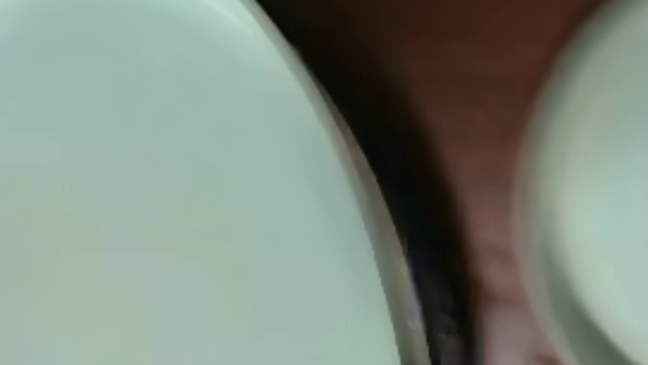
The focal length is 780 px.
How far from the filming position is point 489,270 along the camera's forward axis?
0.956 feet

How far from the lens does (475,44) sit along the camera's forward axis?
0.919 feet

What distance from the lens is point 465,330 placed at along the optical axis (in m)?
0.298

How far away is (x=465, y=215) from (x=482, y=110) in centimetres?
4.0

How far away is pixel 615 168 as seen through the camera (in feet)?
0.868

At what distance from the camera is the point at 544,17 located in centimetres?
27.1

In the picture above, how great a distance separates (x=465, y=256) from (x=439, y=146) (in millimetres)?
43

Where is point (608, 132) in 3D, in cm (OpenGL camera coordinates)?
(10.0, 1.8, -26.2)

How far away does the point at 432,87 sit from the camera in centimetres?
28.8

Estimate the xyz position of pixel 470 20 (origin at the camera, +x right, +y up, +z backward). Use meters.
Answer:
(0.054, 0.060, -0.279)

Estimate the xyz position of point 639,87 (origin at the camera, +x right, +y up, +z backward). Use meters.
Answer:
(0.109, 0.033, -0.257)

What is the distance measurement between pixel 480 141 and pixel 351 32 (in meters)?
0.064

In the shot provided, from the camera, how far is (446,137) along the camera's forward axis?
0.289 meters

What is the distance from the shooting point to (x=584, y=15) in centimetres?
26.6

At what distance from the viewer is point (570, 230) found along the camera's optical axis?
27.3 centimetres
